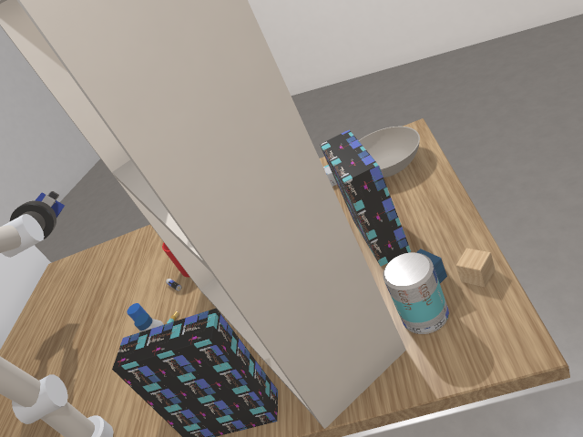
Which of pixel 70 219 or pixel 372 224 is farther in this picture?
pixel 70 219

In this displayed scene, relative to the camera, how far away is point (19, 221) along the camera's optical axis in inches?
32.36

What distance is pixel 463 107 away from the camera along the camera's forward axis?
2812 millimetres

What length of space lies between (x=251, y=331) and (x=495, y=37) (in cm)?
315.9

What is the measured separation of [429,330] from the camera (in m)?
0.74

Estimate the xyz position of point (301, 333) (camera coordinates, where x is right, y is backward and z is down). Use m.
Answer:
(0.012, -0.617, 0.144)

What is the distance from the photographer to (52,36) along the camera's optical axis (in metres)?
0.38

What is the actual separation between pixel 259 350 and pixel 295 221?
0.36 meters

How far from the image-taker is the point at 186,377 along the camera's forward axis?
26.58 inches

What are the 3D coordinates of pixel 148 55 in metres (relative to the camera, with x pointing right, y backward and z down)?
(-0.122, -0.419, -0.139)

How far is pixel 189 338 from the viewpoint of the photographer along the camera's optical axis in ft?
2.12

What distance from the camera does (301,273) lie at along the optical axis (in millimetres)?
586

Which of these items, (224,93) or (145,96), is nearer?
(145,96)

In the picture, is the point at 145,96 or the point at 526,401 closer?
the point at 145,96

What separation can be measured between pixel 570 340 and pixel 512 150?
108.9 cm

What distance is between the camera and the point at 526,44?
3.08 meters

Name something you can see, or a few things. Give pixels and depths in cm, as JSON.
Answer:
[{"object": "bowl", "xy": [392, 147], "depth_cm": 116.9}, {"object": "box", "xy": [366, 196], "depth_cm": 81.5}]

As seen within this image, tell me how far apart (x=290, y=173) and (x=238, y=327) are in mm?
459
